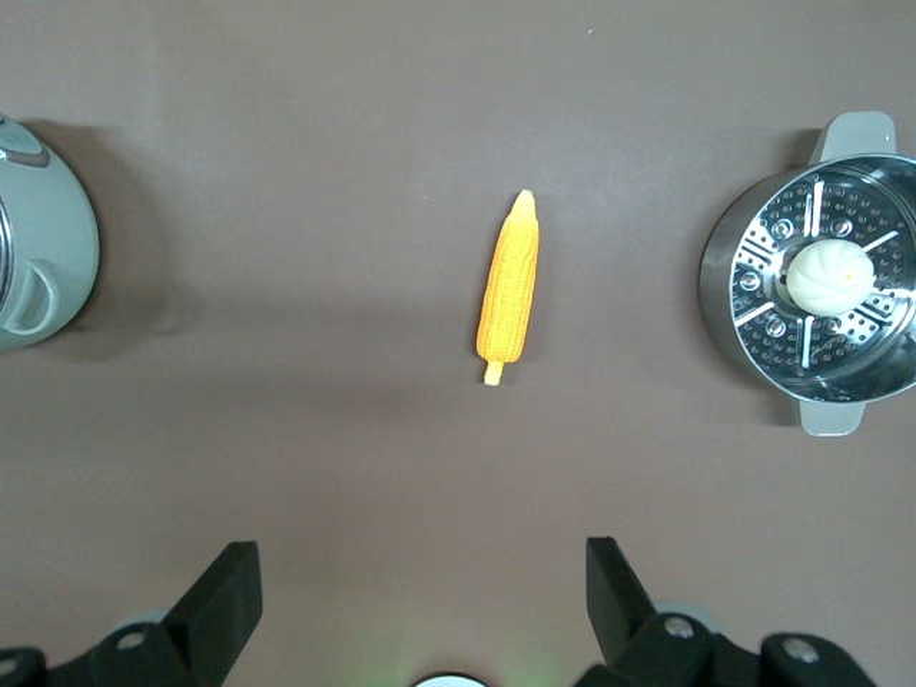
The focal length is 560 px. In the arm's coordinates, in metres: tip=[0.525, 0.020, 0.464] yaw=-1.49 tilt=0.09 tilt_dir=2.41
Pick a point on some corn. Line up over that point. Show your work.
Corn: at (501, 332)
Where the gripper would land: (476, 324)
Offset right in the image ≈ 0.028 m
Offset up in the image ≈ -0.002 m
Image right, in the arm's axes = (cos(yaw), sin(yaw)) = (cos(-1.49), sin(-1.49)) = (0.081, -0.997)
Image up, in the arm's axes = (-sin(yaw), cos(yaw)) = (0.997, 0.081)
Move = offset right · image right + offset up · image up = 0.028 · (0.081, -0.997) + (-0.002) · (0.997, 0.081) = (0.000, -0.028) m
Goal = tip + move = (0.525, 0.020) + (0.000, -0.028) = (0.525, -0.008) m
Length of the move = √(0.000² + (-0.028)²) = 0.028 m
Lined up before the move (within 0.02 m)? 0.028 ≥ 0.02, so no
